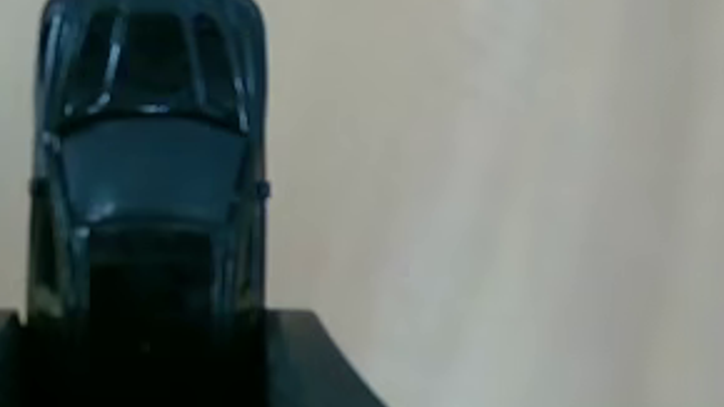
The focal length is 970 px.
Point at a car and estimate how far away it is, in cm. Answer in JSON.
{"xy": [153, 156], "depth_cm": 10.5}
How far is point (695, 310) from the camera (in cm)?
28.0
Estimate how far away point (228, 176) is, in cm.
10.5
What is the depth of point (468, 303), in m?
0.267
